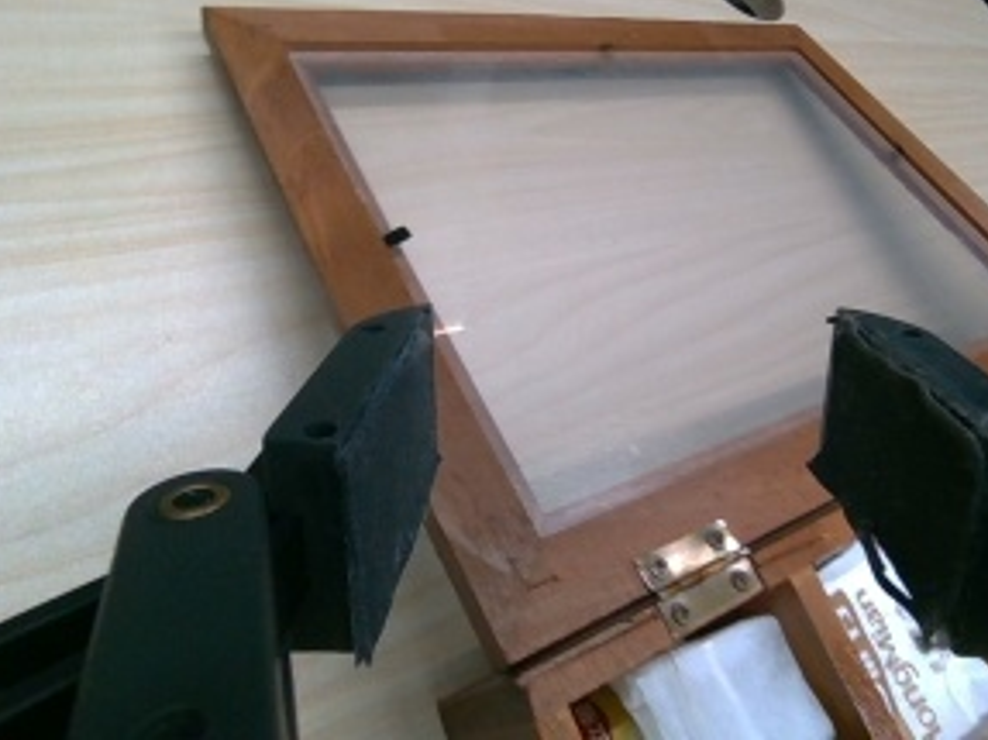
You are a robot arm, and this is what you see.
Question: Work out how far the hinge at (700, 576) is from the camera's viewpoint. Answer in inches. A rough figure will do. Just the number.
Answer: 6

